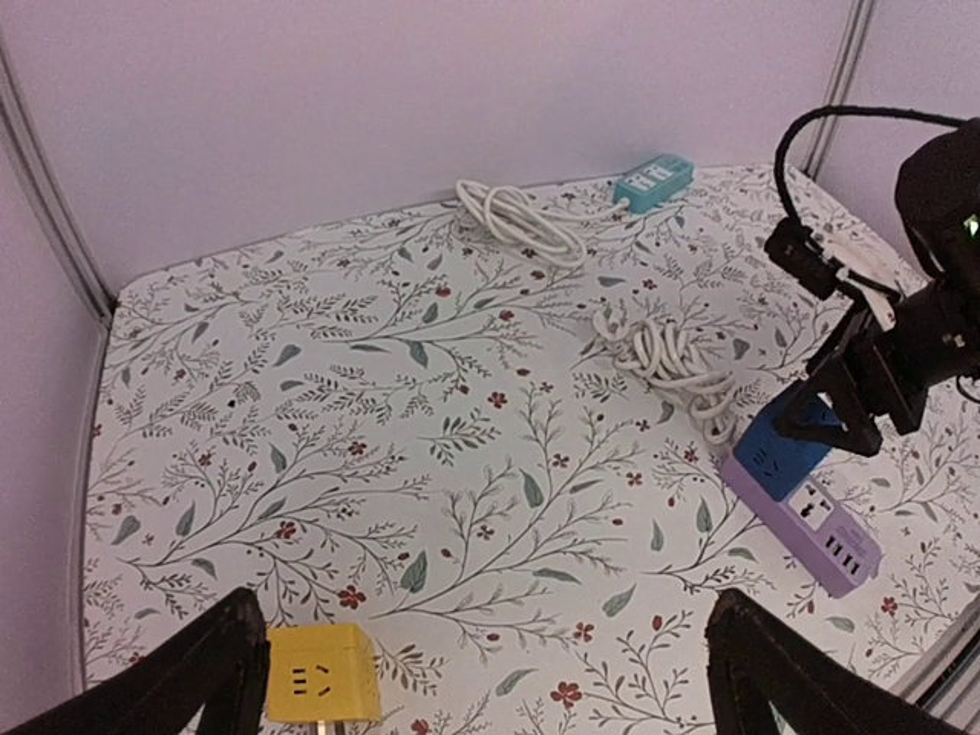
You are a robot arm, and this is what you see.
Provide the 3D position vector of the purple power strip in the camera's frame, axes x right, y up, z backward, in cm. (25.7, -13.0, -34.1)
Locate the yellow cube plug relative to the gripper fingertips. Express the answer as x, y, z in cm on the camera axes x right, y up, z backward. (-9.3, -12.3, -16.0)
